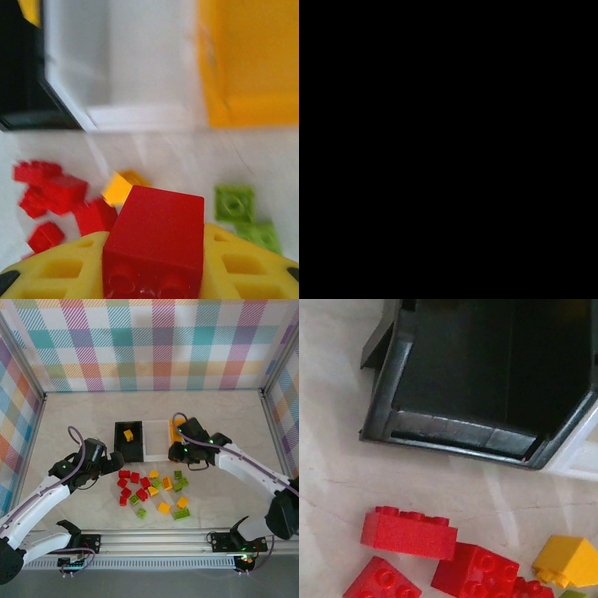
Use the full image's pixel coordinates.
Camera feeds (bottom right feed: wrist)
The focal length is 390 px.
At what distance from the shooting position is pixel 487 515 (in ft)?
0.897

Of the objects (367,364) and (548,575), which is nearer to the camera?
(367,364)

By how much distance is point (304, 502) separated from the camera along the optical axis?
221 millimetres

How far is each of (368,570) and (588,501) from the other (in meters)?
0.181

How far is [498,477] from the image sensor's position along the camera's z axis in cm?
28.2

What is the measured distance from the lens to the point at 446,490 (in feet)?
0.861

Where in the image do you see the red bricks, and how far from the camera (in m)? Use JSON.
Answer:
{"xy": [409, 531], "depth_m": 0.214}

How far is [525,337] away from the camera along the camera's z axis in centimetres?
28.8

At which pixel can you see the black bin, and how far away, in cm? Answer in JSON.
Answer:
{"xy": [484, 341], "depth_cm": 29.1}

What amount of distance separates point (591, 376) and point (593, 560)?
4.78 inches

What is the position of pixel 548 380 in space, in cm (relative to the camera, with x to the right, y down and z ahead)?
(6.2, -4.2, 25.7)

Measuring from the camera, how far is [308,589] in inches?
8.44

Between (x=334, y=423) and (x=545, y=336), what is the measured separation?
14.8cm

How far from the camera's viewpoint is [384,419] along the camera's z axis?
0.206m

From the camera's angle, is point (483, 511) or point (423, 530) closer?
point (423, 530)

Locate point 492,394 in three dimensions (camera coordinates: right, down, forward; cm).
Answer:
(3.0, -3.8, 28.7)

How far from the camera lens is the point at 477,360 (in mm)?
286

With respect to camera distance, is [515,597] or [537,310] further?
[537,310]

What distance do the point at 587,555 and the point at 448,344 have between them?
169 millimetres
